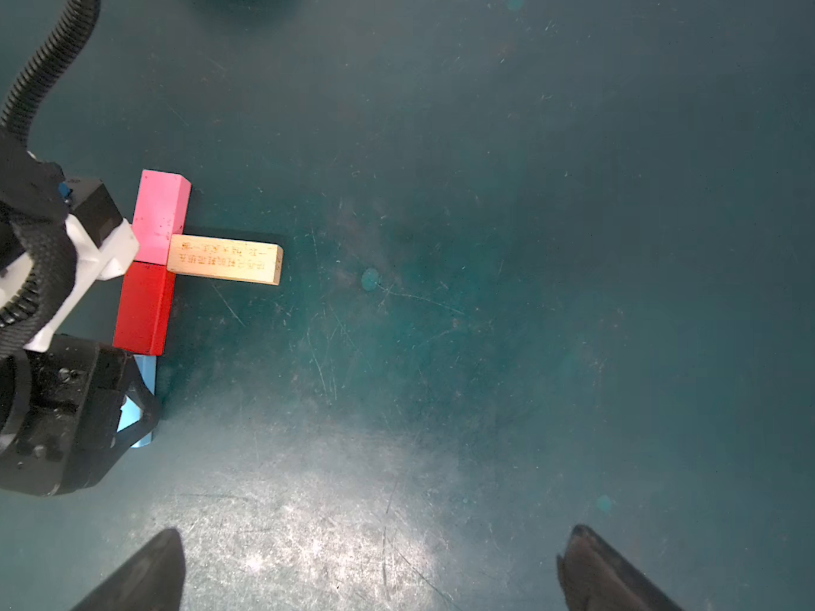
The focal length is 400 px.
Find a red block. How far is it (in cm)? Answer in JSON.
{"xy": [145, 309], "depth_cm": 27.9}
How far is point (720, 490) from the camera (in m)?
0.268
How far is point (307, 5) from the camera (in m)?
0.307
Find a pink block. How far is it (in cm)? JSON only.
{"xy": [160, 216], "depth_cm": 28.2}
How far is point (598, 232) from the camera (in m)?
0.284
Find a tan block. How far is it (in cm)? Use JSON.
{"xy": [225, 261], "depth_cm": 27.8}
